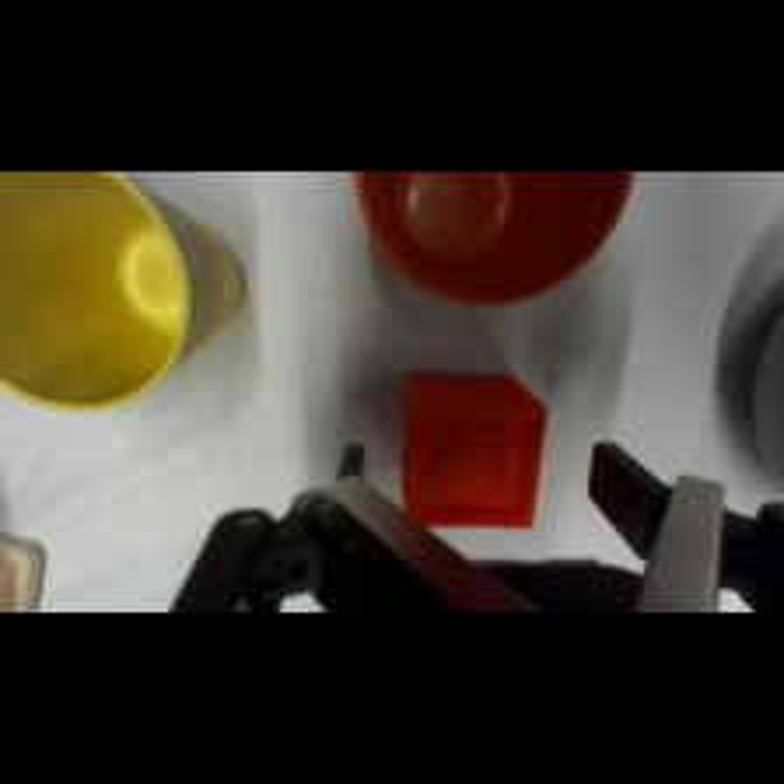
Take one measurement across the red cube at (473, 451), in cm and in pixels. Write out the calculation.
Real size: about 5.6 cm
Opposite edges: (404, 451), (540, 451)
Size in pixels = 540 - 404 = 136 px
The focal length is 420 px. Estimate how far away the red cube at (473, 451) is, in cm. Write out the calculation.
Depth = focal length * real size / size in pixels = 420 * 5.6 / 136 = 17.3 cm
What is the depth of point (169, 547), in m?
0.242
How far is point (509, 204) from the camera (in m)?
0.192
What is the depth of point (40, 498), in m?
0.233
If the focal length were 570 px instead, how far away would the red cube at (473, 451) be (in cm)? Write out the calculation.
Depth = focal length * real size / size in pixels = 570 * 5.6 / 136 = 23.5 cm
